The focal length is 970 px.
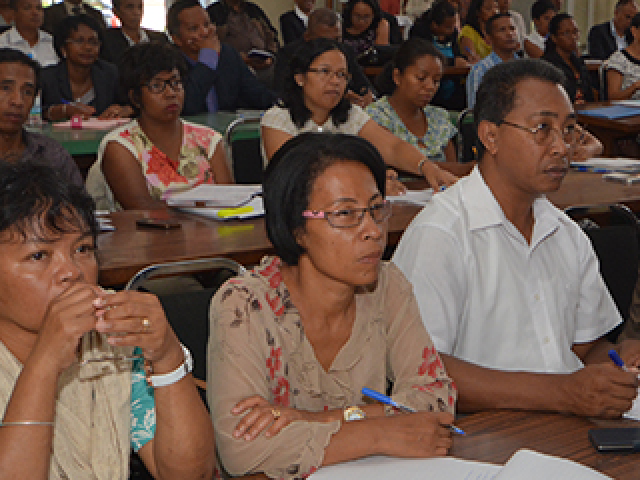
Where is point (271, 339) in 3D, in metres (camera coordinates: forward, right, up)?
(1.51, -0.07, -0.15)

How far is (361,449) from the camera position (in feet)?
4.43

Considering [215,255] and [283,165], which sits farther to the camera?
[215,255]

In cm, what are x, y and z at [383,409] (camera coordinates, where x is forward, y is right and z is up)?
(152, 10, -27)

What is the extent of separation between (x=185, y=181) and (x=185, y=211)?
57cm

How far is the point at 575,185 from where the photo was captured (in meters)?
3.42

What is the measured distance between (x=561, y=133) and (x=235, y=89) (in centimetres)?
420

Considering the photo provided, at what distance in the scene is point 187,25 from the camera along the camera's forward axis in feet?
19.7

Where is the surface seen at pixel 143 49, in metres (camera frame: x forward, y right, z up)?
(3.65, -0.64, 0.70)

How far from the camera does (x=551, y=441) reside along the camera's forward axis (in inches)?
55.6

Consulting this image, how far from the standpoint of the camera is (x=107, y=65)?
5488 mm

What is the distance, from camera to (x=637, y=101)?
600 cm

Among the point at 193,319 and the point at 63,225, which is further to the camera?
the point at 193,319

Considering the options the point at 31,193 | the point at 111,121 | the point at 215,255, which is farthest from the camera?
the point at 111,121

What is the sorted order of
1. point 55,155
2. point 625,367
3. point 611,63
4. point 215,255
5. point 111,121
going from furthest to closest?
point 611,63 > point 111,121 > point 55,155 > point 215,255 > point 625,367

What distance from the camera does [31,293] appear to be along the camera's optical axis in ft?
4.40

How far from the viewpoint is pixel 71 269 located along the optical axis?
1351 millimetres

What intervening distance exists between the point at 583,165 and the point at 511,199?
1.91 meters

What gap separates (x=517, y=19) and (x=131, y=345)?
29.4 ft

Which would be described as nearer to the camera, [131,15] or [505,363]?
[505,363]

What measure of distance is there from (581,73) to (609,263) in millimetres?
4991

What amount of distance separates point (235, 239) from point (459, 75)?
18.0 ft

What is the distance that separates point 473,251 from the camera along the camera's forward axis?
1.93 meters
